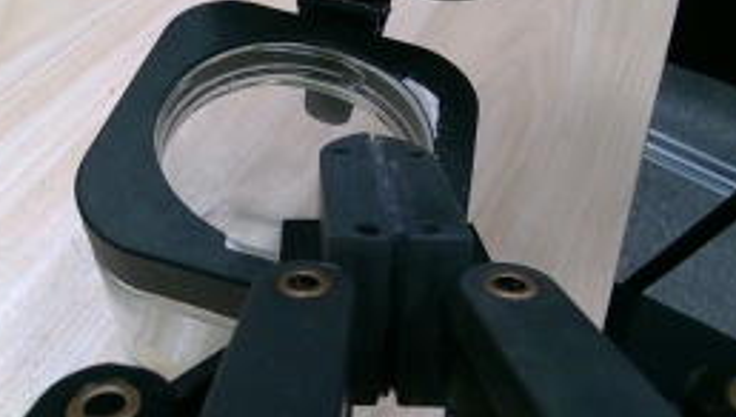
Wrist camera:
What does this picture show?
A black robotic gripper with its jaws closed is positioned over the edge of a clear container with a black rim, on a light wooden surface.

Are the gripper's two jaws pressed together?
Yes, they're together.

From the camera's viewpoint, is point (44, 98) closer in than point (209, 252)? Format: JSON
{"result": false}

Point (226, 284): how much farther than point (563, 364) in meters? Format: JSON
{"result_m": 0.029}

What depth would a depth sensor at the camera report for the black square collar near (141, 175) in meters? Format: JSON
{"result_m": 0.103}

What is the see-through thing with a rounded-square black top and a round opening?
It is a clear container, like a storage jar, with its mouth open.

